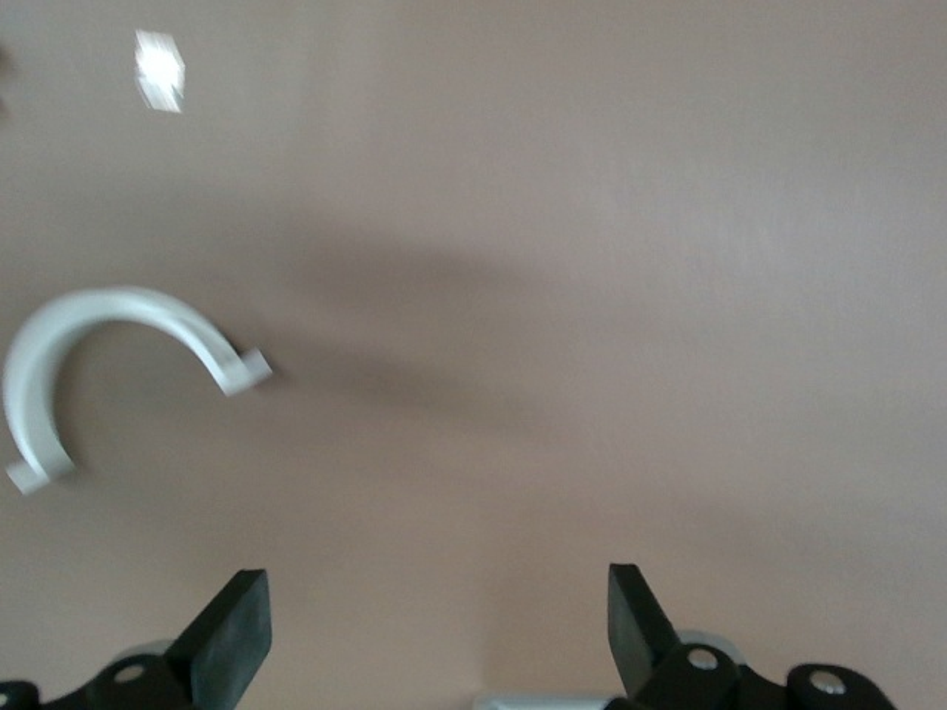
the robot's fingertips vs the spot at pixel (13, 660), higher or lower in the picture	higher
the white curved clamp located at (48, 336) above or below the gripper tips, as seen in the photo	above
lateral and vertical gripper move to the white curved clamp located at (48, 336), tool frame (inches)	left 11.1; up 2.3
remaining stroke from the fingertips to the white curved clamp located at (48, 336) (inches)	8.9
